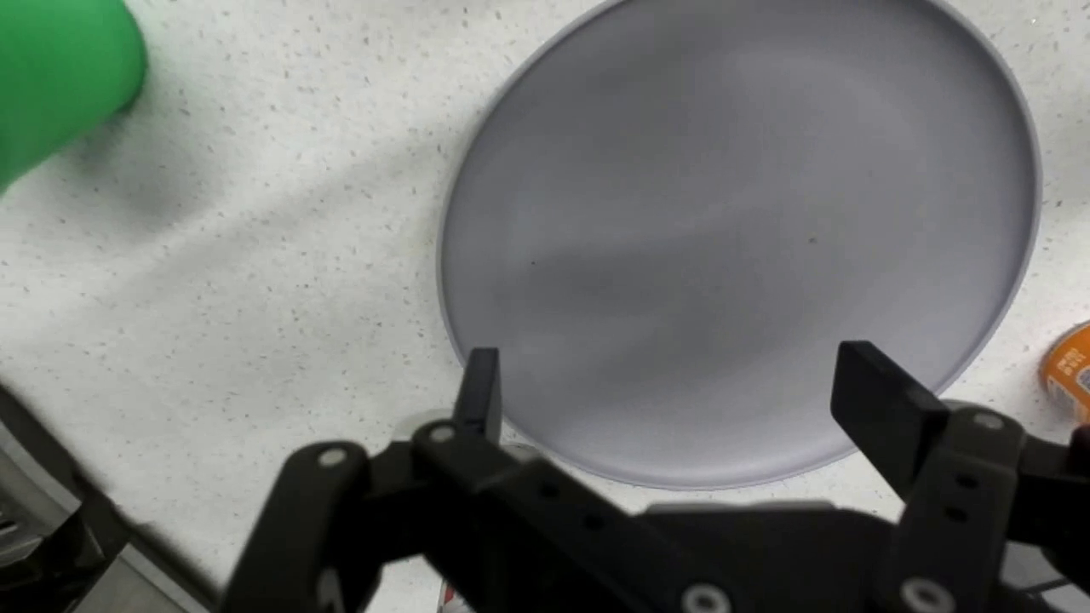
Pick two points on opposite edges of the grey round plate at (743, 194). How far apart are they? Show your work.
Actual size: about 26.0 cm
Opposite edges: (440, 244), (1031, 244)
Size in the image = 1031 - 440 = 591 px
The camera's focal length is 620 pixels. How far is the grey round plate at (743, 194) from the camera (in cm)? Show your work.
Distance = focal length * actual size / size in the image = 620 * 26.0 / 591 = 27.3 cm
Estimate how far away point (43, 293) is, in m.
0.307
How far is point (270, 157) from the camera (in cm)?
27.1
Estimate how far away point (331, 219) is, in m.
0.286
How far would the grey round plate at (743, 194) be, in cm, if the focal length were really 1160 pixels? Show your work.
Distance = focal length * actual size / size in the image = 1160 * 26.0 / 591 = 51.0 cm
